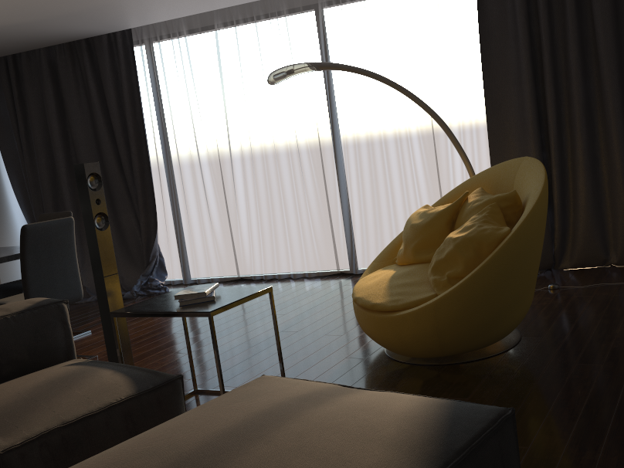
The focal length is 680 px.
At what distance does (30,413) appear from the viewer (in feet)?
8.22

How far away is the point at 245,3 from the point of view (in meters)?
6.39

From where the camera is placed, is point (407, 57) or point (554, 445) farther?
point (407, 57)

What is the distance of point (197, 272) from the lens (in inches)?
280

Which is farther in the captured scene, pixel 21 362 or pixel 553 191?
pixel 553 191

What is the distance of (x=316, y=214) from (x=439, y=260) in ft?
10.0

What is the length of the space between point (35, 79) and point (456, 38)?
443cm

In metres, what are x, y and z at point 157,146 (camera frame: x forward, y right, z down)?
(7.06, -1.53, -0.88)

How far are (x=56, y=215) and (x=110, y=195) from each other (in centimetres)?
165

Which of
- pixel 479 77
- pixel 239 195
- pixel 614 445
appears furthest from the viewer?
pixel 239 195

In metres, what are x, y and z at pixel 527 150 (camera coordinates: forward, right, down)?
(5.06, 1.65, -0.65)

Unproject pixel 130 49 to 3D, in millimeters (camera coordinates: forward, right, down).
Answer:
(6884, -1748, -1803)

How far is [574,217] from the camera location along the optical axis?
5105 millimetres

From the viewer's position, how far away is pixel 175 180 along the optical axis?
7079 mm

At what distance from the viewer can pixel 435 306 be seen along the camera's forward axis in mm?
3139

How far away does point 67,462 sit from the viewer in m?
2.42

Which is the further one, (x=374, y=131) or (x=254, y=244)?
(x=254, y=244)

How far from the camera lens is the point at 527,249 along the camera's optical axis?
3.15 meters

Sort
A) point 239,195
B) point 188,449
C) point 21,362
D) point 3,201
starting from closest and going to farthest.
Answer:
point 188,449 < point 21,362 < point 239,195 < point 3,201

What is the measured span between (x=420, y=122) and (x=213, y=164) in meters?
2.17

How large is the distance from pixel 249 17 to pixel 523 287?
4.22m

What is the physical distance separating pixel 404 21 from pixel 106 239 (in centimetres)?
331

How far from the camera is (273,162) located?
658cm
